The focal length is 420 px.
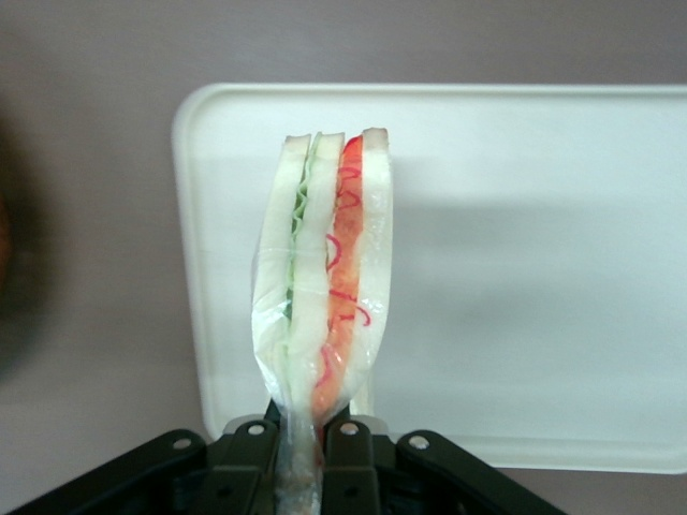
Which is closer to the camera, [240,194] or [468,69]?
[468,69]

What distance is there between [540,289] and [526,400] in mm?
87

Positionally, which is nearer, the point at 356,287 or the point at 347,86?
the point at 356,287

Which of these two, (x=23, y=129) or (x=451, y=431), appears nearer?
(x=23, y=129)

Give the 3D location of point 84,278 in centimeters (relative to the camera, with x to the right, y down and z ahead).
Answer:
(-18.5, 1.1, 29.2)

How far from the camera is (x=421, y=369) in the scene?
299 millimetres

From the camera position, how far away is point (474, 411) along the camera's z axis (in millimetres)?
307

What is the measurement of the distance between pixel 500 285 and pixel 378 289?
0.18 metres

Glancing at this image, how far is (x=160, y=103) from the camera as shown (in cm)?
25.5

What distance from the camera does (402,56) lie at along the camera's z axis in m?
0.24

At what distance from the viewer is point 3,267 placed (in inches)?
11.19

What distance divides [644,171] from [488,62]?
0.382ft

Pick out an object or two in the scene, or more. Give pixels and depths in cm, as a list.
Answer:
- sandwich (327, 269): 12.9 cm
- tray (536, 269): 27.3 cm

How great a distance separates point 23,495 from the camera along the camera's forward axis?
355mm

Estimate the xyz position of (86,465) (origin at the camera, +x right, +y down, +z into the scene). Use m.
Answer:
(-0.215, 0.167, 0.342)

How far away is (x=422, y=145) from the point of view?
254 mm

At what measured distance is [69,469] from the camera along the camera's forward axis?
345 millimetres
